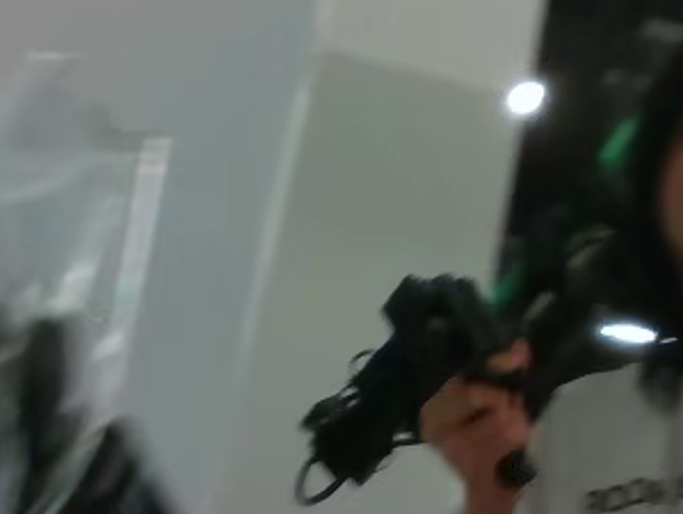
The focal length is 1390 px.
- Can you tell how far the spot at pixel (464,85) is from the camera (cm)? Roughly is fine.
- 199 cm
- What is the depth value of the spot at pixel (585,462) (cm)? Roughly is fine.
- 117 cm
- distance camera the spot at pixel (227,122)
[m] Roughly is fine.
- 0.89 m
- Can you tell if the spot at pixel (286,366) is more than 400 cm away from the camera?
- no
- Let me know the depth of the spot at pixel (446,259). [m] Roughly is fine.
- 1.90 m
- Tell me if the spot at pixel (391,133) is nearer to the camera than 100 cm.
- no
